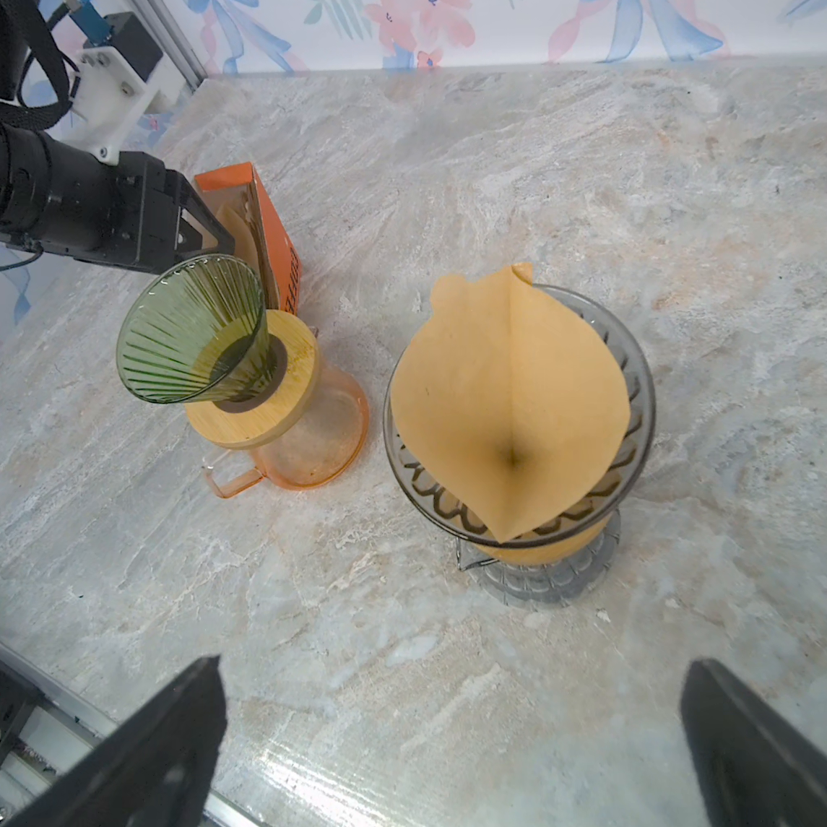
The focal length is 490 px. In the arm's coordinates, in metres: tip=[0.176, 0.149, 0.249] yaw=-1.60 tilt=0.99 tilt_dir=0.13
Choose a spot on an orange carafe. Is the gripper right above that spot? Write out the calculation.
Orange carafe: at (315, 440)
Where the gripper would land: (542, 692)
Offset right in the image ≈ -0.162 m
Offset up in the image ≈ 0.166 m
Image right, in the arm's axes = (cos(yaw), sin(yaw)) = (cos(-1.60), sin(-1.60)) = (-0.029, -1.000)
Image up, in the arm's axes = (-sin(yaw), cos(yaw)) = (1.000, -0.029)
Move = offset right × image right + offset up × image up = -0.162 × (-0.029, -1.000) + 0.166 × (1.000, -0.029) = (0.171, 0.157) m
Target = tip + move = (0.176, 0.149) + (0.171, 0.157) = (0.347, 0.306) m
Length of the move = √(0.171² + 0.157²) = 0.232 m
Lined up (within 0.02 m)? 0.232 ≥ 0.02, so no
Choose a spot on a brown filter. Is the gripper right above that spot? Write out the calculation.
Brown filter: at (512, 411)
Where the gripper would land: (542, 692)
Offset right in the image ≈ 0.005 m (measured parallel to the ground, though from here the point appears left of the landing spot)
Offset up in the image ≈ 0.117 m
Image right, in the arm's axes = (cos(yaw), sin(yaw)) = (cos(-1.60), sin(-1.60)) = (-0.029, -1.000)
Image up, in the arm's axes = (-sin(yaw), cos(yaw)) = (1.000, -0.029)
Move = offset right × image right + offset up × image up = 0.005 × (-0.029, -1.000) + 0.117 × (1.000, -0.029) = (0.117, -0.008) m
Target = tip + move = (0.176, 0.149) + (0.117, -0.008) = (0.293, 0.141) m
Length of the move = √(0.117² + (-0.008)²) = 0.117 m
Lined up (within 0.02 m)? 0.117 ≥ 0.02, so no
